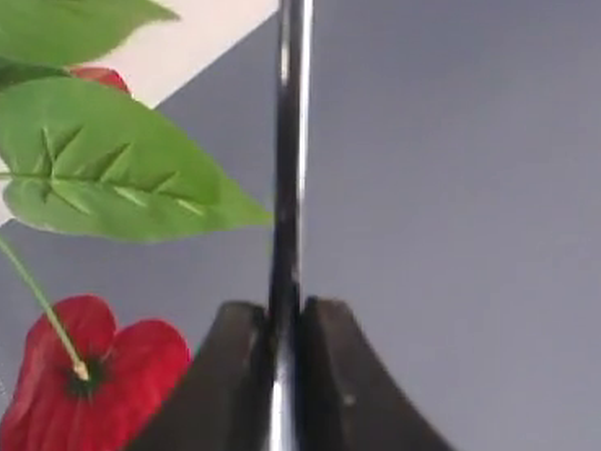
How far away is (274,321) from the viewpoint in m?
0.110

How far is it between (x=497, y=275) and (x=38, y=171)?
0.470 metres

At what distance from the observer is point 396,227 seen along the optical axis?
2.367 feet

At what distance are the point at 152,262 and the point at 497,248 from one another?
395 millimetres

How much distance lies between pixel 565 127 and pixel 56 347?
0.452m

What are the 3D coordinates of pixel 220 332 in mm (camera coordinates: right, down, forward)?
(-10, 14, 106)

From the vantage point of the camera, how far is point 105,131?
290mm

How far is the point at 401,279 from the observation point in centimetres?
72.7

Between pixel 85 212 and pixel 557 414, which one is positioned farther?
pixel 557 414

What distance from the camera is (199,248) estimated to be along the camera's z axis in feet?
2.823

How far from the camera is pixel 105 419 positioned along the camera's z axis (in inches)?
12.50

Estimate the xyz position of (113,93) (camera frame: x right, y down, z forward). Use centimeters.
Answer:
(-6.7, -4.7, 28.5)

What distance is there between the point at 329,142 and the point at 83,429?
0.465 meters

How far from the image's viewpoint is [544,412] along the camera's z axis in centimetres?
67.9

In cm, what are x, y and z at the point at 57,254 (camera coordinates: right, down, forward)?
(-29.2, 3.5, 97.1)

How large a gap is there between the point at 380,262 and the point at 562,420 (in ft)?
0.639

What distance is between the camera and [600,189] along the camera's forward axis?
634mm

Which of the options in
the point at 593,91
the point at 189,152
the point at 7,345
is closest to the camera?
the point at 189,152

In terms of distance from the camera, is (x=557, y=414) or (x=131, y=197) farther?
(x=557, y=414)

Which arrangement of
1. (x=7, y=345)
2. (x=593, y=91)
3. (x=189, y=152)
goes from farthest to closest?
(x=7, y=345) → (x=593, y=91) → (x=189, y=152)

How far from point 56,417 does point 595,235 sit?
1.516 ft

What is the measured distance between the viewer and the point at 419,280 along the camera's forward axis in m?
0.719

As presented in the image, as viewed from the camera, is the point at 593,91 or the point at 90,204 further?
the point at 593,91
